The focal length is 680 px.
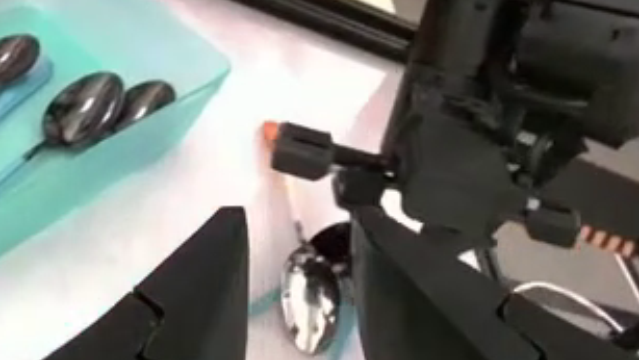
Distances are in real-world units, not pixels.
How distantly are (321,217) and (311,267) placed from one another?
2.95 inches

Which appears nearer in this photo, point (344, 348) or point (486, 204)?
point (486, 204)

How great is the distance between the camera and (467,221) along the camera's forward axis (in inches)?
14.54

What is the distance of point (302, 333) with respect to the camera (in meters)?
0.408

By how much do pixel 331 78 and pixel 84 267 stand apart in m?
0.335

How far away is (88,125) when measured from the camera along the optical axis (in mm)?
405

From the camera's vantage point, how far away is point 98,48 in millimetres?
481

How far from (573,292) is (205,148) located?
5.743ft

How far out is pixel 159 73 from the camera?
46.9 cm

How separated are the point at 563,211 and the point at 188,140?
0.806 feet

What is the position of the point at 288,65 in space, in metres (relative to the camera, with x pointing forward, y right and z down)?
(0.609, -0.030, -0.105)

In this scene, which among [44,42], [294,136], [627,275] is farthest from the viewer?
[627,275]

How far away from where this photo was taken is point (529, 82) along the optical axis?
0.353 meters

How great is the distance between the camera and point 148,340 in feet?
0.210

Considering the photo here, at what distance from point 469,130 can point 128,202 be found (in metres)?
0.206

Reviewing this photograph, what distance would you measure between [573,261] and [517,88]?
1.956 metres

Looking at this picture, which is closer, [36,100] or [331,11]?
[36,100]

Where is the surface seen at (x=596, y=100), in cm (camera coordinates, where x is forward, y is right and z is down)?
(34.0, 13.2, -3.9)

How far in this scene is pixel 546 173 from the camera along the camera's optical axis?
14.25 inches

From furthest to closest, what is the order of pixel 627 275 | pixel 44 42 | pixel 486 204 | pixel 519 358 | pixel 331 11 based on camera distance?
pixel 627 275
pixel 331 11
pixel 44 42
pixel 486 204
pixel 519 358

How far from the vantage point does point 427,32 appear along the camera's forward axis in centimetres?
37.8

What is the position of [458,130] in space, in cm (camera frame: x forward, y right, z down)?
(36.2, 7.1, -2.7)
